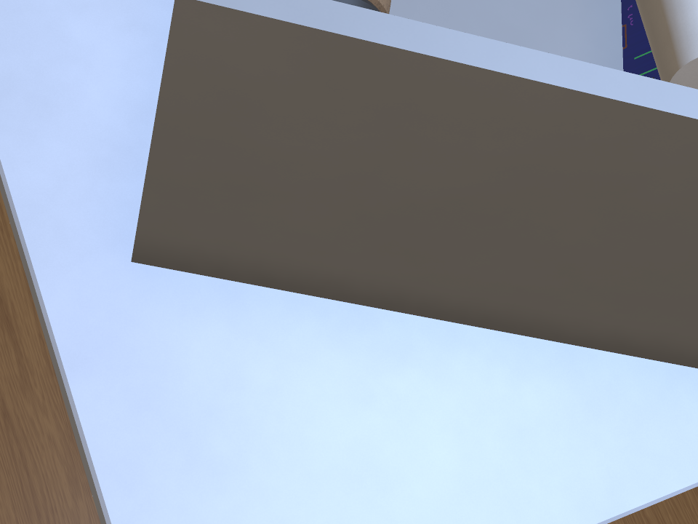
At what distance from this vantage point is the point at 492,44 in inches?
14.92

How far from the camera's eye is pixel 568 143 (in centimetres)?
41.1

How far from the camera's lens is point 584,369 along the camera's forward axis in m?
0.588

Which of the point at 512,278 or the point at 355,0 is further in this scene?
the point at 512,278

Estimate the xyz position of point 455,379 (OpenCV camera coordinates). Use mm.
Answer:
(58, 63, 565)

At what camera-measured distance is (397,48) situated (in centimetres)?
36.8

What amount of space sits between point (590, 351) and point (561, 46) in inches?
8.22

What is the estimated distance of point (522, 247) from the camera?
19.41 inches

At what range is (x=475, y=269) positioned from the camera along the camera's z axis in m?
0.518

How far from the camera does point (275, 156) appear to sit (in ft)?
1.443

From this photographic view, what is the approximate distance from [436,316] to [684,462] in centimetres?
16.0

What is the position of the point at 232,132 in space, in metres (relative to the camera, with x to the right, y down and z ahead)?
(-0.047, -0.053, 0.426)

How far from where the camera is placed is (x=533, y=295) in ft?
1.769

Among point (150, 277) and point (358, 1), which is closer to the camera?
point (358, 1)

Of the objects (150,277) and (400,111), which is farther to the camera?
(150,277)

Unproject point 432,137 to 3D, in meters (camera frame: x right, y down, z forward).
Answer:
(0.033, -0.050, 0.416)

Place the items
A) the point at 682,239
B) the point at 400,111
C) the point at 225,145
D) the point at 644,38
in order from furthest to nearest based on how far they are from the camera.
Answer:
1. the point at 644,38
2. the point at 682,239
3. the point at 225,145
4. the point at 400,111

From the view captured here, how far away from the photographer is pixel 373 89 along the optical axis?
1.283 ft

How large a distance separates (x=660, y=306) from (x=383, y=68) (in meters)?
0.236

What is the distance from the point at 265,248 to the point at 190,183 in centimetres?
6.6

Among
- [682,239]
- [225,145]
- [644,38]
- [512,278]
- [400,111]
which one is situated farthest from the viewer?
[644,38]

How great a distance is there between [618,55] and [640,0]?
0.126 metres

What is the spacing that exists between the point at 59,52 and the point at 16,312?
95.4 cm
